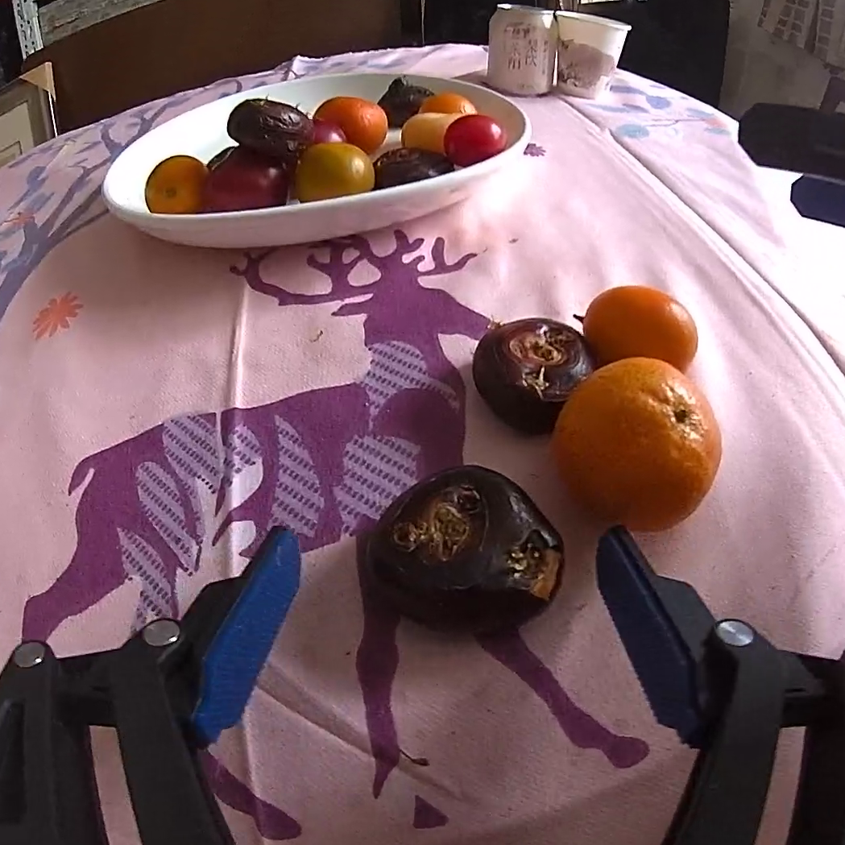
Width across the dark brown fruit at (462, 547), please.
4.3 centimetres.

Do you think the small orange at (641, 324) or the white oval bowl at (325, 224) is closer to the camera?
The small orange.

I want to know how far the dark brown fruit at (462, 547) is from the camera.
11.0 centimetres.

